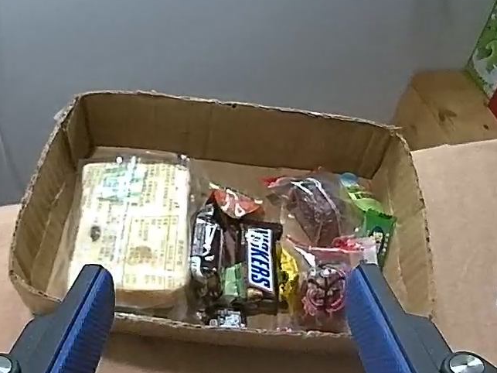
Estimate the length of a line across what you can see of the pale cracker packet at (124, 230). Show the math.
True size ≈ 7.6 cm
Endpoints: (75, 228), (188, 234)
Apparent size = √((188 - 75)² + (234 - 228)²) = 113 px
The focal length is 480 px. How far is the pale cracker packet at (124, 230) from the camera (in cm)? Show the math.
Distance from the camera = focal length · true size / apparent size = 480 · 7.6 / 113 = 32.3 cm
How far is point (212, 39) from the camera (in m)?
0.755
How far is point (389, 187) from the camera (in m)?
0.362
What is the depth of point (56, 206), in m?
0.328
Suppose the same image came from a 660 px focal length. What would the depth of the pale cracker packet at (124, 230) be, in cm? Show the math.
Distance from the camera = focal length · true size / apparent size = 660 · 7.6 / 113 = 44.4 cm
